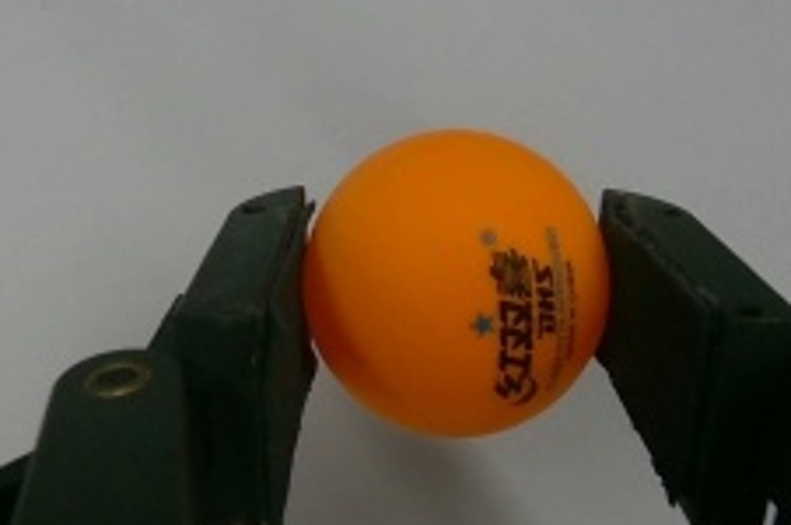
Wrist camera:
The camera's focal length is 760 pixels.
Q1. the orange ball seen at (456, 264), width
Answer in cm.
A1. 3.5

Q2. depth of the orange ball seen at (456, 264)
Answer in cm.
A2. 7.8

